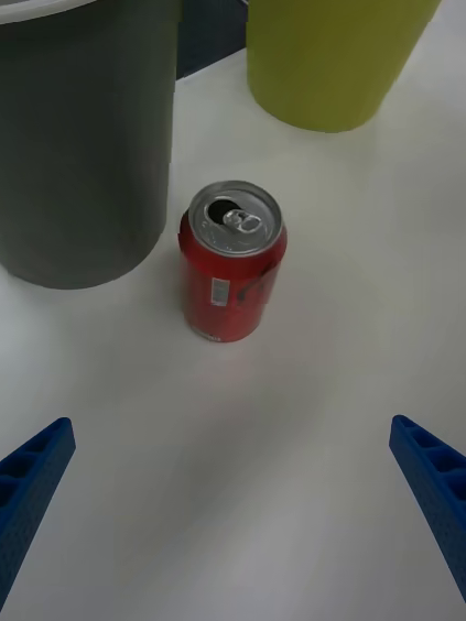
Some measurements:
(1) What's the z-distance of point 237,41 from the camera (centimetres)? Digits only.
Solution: 169.8
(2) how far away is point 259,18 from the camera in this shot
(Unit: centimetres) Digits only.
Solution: 38.8
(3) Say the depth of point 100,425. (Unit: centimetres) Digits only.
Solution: 30.4
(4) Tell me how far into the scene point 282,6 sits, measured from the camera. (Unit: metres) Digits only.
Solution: 0.356
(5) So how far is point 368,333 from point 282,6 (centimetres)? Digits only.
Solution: 28.3
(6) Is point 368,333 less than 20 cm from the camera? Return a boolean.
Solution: false
